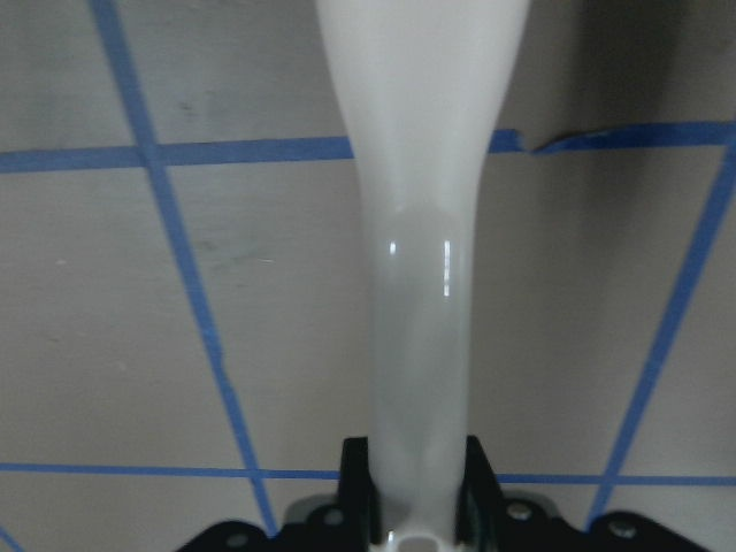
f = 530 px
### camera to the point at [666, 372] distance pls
28.3 cm

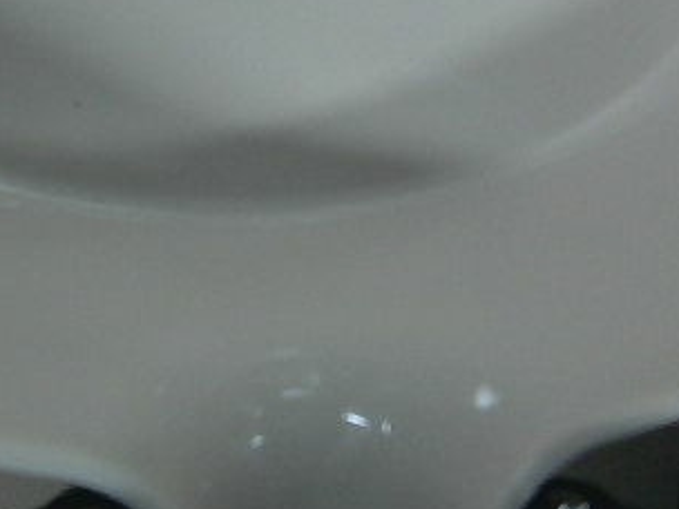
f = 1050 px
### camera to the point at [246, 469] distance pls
10.5 cm

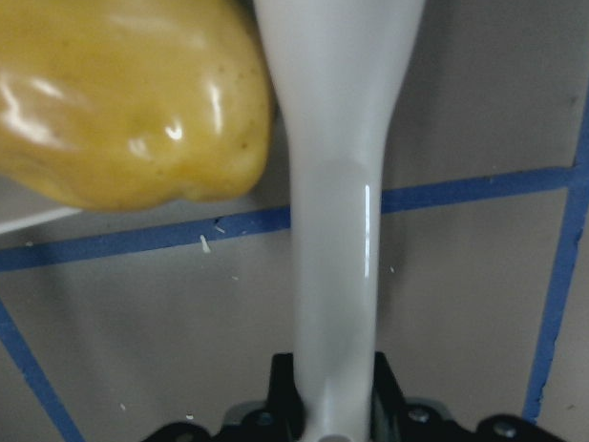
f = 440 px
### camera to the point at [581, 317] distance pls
20.7 cm

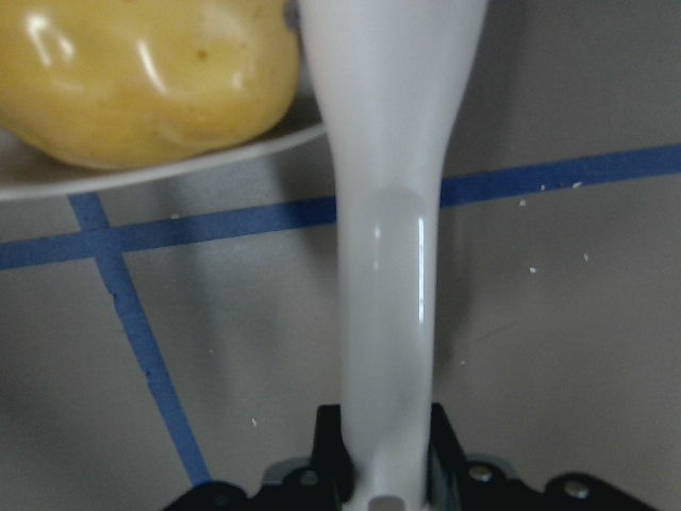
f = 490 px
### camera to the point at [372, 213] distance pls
11.0 cm

